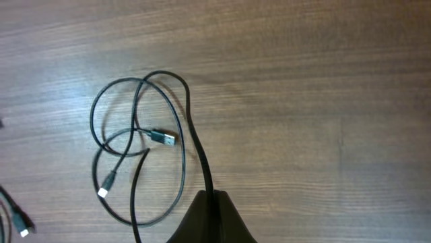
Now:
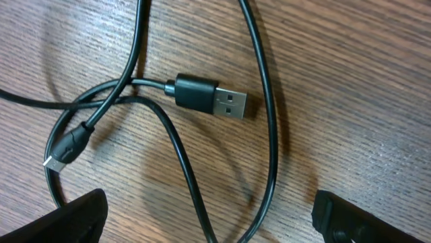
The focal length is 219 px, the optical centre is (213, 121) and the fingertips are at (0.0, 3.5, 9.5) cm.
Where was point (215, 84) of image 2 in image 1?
[164, 133]
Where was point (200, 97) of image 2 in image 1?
[159, 137]
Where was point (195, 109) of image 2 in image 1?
[157, 141]
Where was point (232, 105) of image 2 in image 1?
[170, 141]
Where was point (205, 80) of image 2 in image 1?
[159, 130]
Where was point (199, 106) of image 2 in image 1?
[159, 140]
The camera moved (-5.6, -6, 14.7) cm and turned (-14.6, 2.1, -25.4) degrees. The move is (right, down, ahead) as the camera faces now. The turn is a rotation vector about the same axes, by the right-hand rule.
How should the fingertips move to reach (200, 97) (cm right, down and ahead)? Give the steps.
Match in image 1: (159, 137)
Lens distortion: small
Corrected for the turn = (159, 137) rotated by (14.6, -2.1, 25.4) degrees = (160, 55)
Shift in y = 55 − 97 = -42 px
Pixels from centre = 55 − 121 = -66 px
Depth = (focal length × move down − pixels from centre × move ahead) ÷ shift = (219 × (-6) − (-66) × 14.7) ÷ (-42) = (-1314 − (-970.2)) ÷ (-42) = -343.8 ÷ (-42) = 8.2 cm
Right of the camera = (x − centre x) × depth ÷ focal length = (200 − 213) × 8.2 ÷ 219 = -0.5 cm
Down from the camera = (y − centre y) × depth ÷ focal length = (97 − 121) × 8.2 ÷ 219 = -0.9 cm
Offset = (right, down, depth) − fingertips = (-0.5, -0.9, 8.2) − (0.0, 3.5, 9.5) = (-0.5, -4.4, -1.3) cm
If I closed now, would that point be between the fingertips? no
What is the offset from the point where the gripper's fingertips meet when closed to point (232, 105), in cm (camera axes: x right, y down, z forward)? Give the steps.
Match in image 1: (170, 141)
Lens distortion: small
Corrected for the turn = (170, 141) rotated by (14.6, -2.1, 25.4) degrees = (169, 64)
Shift in x = 169 − 232 = -63 px
Pixels from centre = 169 − 213 = -44 px
Depth = (focal length × move right − pixels from centre × move ahead) ÷ shift = (219 × (-5.6) − (-44) × 14.7) ÷ (-63) = (-1226.4 − (-646.8)) ÷ (-63) = -579.6 ÷ (-63) = 9.2 cm
Right of the camera = (x − centre x) × depth ÷ focal length = (232 − 213) × 9.2 ÷ 219 = 0.8 cm
Down from the camera = (y − centre y) × depth ÷ focal length = (105 − 121) × 9.2 ÷ 219 = -0.7 cm
Offset = (right, down, depth) − fingertips = (0.8, -0.7, 9.2) − (0.0, 3.5, 9.5) = (0.8, -4.2, -0.3) cm
If I closed now, would that point be between the fingertips? no
